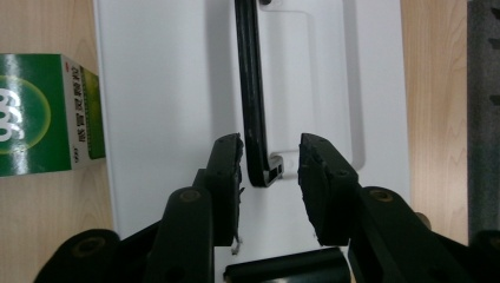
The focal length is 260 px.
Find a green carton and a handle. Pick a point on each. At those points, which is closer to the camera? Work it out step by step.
Green carton: pixel (43, 114), depth: about 17.9 cm
Handle: pixel (254, 106), depth: about 10.1 cm
Comparison: 10.1 < 17.9
Closer: handle
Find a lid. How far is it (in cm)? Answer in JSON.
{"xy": [159, 99], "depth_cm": 13.6}
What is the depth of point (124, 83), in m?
0.131
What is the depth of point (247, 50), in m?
0.121
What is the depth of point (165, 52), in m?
0.136
